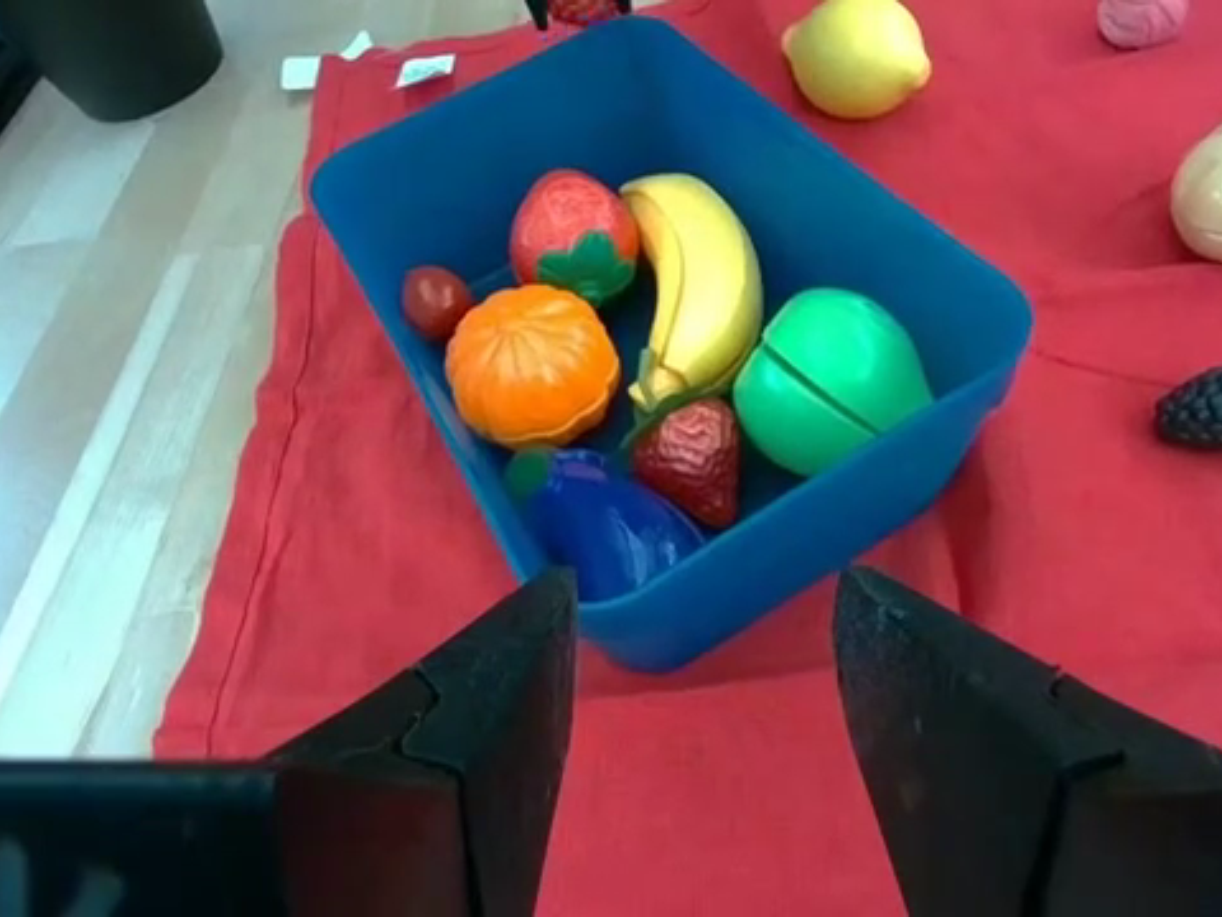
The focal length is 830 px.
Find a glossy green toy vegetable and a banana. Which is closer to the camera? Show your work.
Glossy green toy vegetable: at (828, 383), depth ≈ 20.4 cm
Banana: at (693, 238), depth ≈ 25.7 cm
Comparison: 20.4 < 25.7
Closer: glossy green toy vegetable
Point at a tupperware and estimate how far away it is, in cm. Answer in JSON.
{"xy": [619, 105], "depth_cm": 28.9}
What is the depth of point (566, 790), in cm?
20.4
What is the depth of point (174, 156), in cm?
40.3
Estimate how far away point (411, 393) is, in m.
0.29
